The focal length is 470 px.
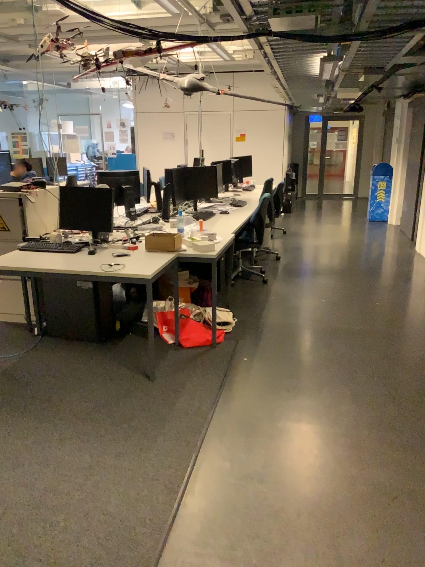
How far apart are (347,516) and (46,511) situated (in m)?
1.26

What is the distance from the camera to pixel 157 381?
3.09 metres

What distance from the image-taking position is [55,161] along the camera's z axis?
433cm

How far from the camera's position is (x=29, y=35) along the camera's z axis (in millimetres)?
4008

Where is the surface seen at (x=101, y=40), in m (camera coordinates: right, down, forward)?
(-0.78, -1.69, 3.36)

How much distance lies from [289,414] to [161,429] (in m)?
0.73

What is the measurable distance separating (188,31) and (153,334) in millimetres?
2211

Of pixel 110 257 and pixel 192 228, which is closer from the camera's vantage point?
pixel 110 257

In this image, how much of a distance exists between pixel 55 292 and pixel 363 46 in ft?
9.48

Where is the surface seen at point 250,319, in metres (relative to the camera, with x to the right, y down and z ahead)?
(0.34, 0.37, 4.18)

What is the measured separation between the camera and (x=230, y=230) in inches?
171

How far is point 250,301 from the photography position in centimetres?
463

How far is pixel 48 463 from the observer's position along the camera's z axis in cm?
229

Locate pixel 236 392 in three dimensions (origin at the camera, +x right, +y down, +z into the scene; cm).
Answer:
(16, 72, 295)

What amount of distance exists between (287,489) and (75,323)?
2.19 meters

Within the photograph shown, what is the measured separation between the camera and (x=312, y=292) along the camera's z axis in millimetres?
4867

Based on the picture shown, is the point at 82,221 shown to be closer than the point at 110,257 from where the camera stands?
No

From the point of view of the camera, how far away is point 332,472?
2.22 m

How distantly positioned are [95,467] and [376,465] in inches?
53.1

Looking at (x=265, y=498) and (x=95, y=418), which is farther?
(x=95, y=418)

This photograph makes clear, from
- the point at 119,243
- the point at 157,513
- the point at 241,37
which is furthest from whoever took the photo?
the point at 119,243

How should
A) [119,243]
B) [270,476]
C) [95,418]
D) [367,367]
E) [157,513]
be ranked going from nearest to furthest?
[157,513]
[270,476]
[95,418]
[367,367]
[119,243]

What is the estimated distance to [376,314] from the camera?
4.25m
